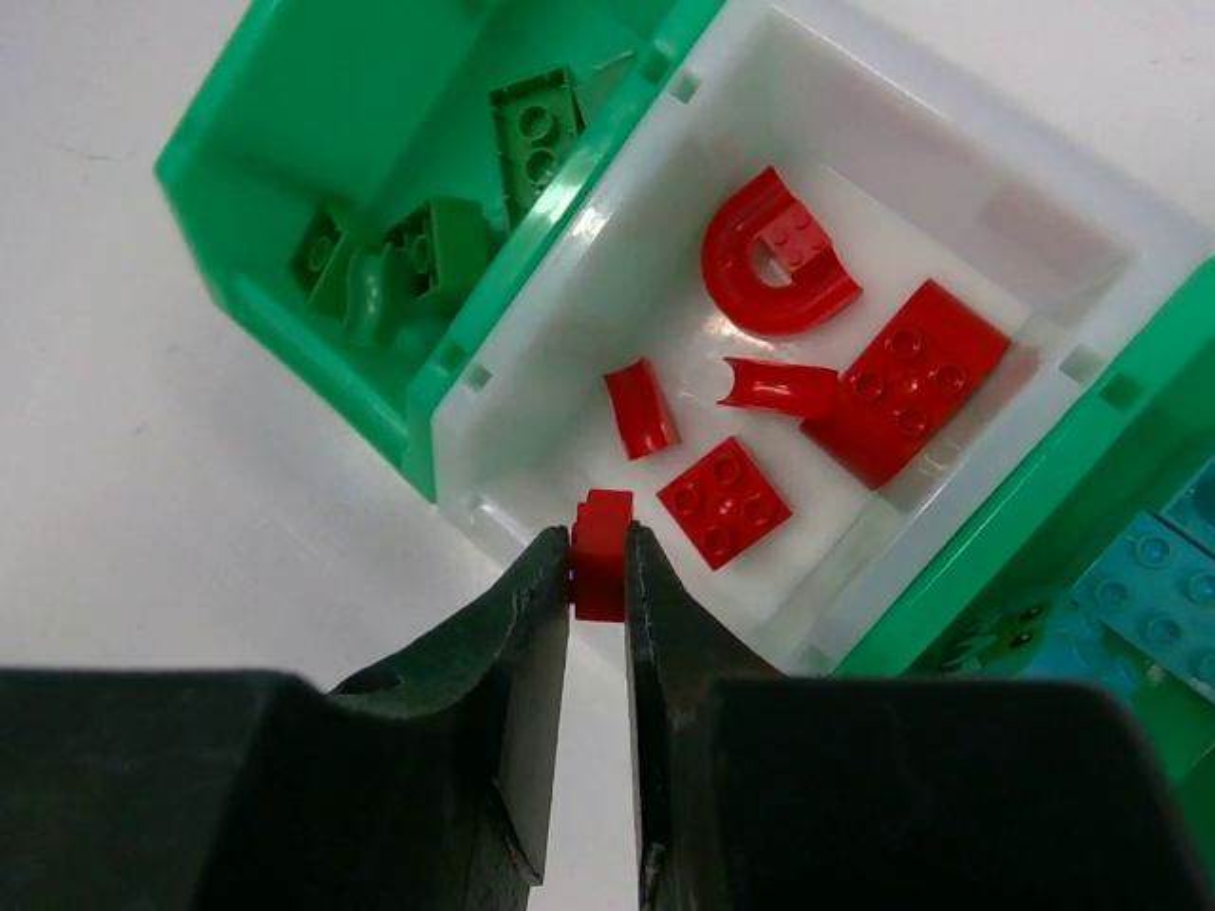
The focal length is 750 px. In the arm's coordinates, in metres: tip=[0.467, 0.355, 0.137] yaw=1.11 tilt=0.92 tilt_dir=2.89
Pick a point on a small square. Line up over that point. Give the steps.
Small square: pixel (726, 501)
Going straight down, the gripper lands at: (596, 544)
Gap right in the picture ~ 0.012 m
Gap up in the picture ~ 0.004 m
Picture right, in the arm's axes = (cos(yaw), sin(yaw)) = (cos(1.11), sin(1.11)) = (0.445, 0.896)
Picture up, in the arm's axes = (-sin(yaw), cos(yaw)) = (-0.896, 0.445)
Move = gap right * picture right + gap up * picture up = 0.012 * (0.445, 0.896) + 0.004 * (-0.896, 0.445) = (0.002, 0.013) m
Target = tip + move = (0.467, 0.355) + (0.002, 0.013) = (0.469, 0.368) m
Length of the move = sqrt(0.002**2 + 0.013**2) = 0.013 m
Lined up before moving (within 0.02 m)? 0.013 < 0.02, so yes
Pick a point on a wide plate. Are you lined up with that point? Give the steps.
Wide plate: pixel (908, 380)
Going straight down, the gripper lands at: (596, 544)
Gap right in the picture ~ 0.067 m
Gap up in the picture ~ 0.041 m
Picture right, in the arm's axes = (cos(yaw), sin(yaw)) = (cos(1.11), sin(1.11)) = (0.445, 0.896)
Picture up, in the arm's axes = (-sin(yaw), cos(yaw)) = (-0.896, 0.445)
Move = gap right * picture right + gap up * picture up = 0.067 * (0.445, 0.896) + 0.041 * (-0.896, 0.445) = (-0.007, 0.078) m
Target = tip + move = (0.467, 0.355) + (-0.007, 0.078) = (0.460, 0.433) m
Length of the move = sqrt((-0.007)**2 + 0.078**2) = 0.078 m
Lined up (within 0.02 m)? 0.078 >= 0.02, so no
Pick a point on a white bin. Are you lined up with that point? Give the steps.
White bin: pixel (988, 181)
Going straight down, the gripper lands at: (596, 544)
Gap right in the picture ~ 0.082 m
Gap up in the picture ~ 0.083 m
Picture right, in the arm's axes = (cos(yaw), sin(yaw)) = (cos(1.11), sin(1.11)) = (0.445, 0.896)
Picture up, in the arm's axes = (-sin(yaw), cos(yaw)) = (-0.896, 0.445)
Move = gap right * picture right + gap up * picture up = 0.082 * (0.445, 0.896) + 0.083 * (-0.896, 0.445) = (-0.038, 0.110) m
Target = tip + move = (0.467, 0.355) + (-0.038, 0.110) = (0.429, 0.465) m
Length of the move = sqrt((-0.038)**2 + 0.110**2) = 0.116 m
Lined up (within 0.02 m)? 0.116 >= 0.02, so no
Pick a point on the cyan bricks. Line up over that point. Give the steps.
Cyan bricks: pixel (1158, 570)
Going straight down, the gripper lands at: (596, 544)
Gap right in the picture ~ 0.133 m
Gap up in the picture ~ -0.013 m
Picture right, in the arm's axes = (cos(yaw), sin(yaw)) = (cos(1.11), sin(1.11)) = (0.445, 0.896)
Picture up, in the arm's axes = (-sin(yaw), cos(yaw)) = (-0.896, 0.445)
Move = gap right * picture right + gap up * picture up = 0.133 * (0.445, 0.896) + (-0.013) * (-0.896, 0.445) = (0.071, 0.113) m
Target = tip + move = (0.467, 0.355) + (0.071, 0.113) = (0.538, 0.468) m
Length of the move = sqrt(0.071**2 + 0.113**2) = 0.133 m
Lined up before moving (within 0.02 m)? 0.133 >= 0.02, so no
